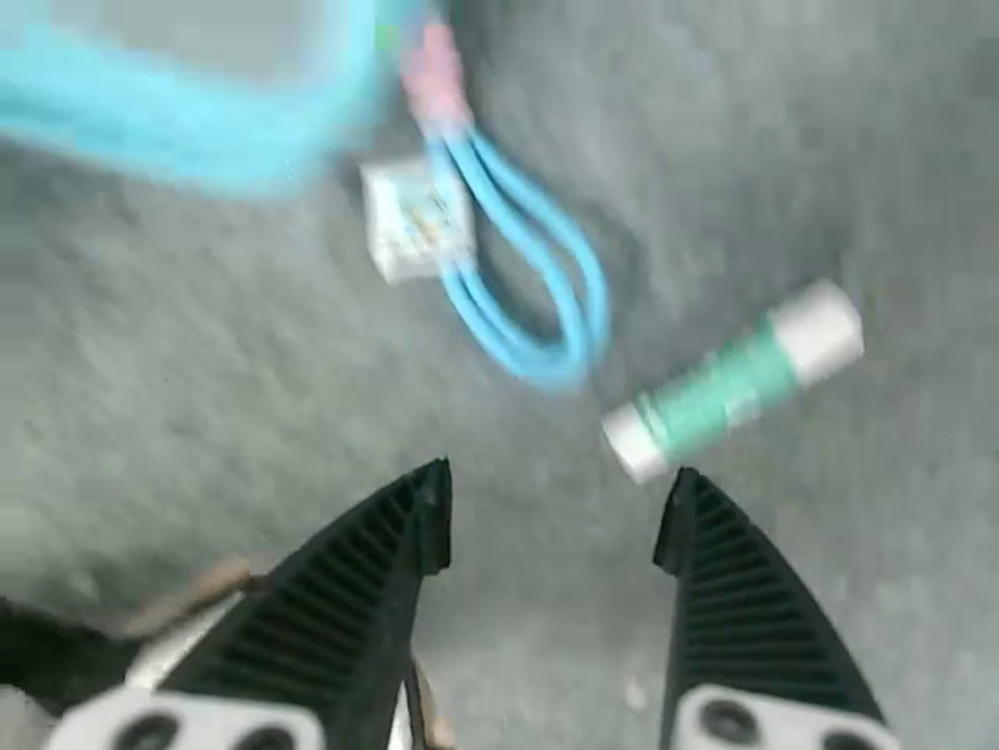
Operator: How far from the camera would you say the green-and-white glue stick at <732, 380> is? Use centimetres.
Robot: From where the picture was taken, the green-and-white glue stick at <732, 380> is about 23.2 cm away.
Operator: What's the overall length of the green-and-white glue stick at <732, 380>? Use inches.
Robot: Taking its longest dimension, the green-and-white glue stick at <732, 380> measures about 3.5 in.
